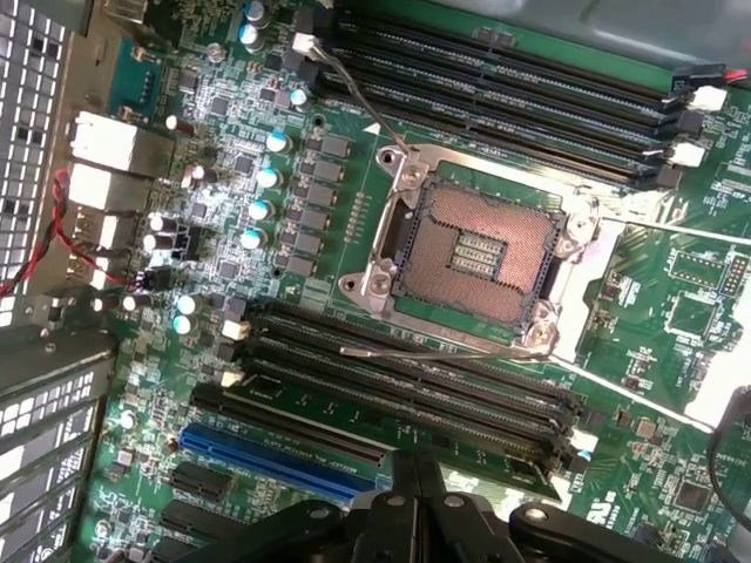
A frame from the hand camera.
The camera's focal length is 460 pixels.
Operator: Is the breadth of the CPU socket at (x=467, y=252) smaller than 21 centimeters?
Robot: yes
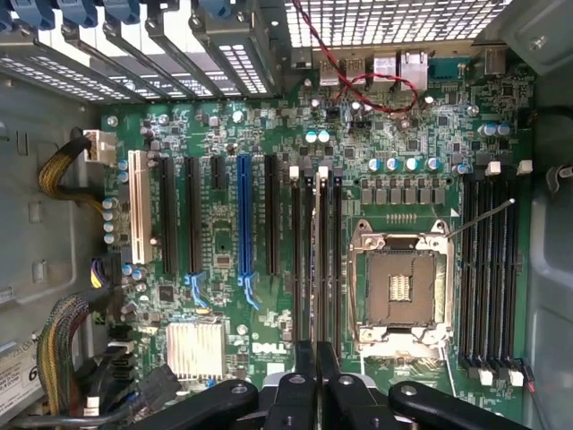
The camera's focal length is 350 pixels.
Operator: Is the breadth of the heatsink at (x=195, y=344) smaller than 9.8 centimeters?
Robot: yes
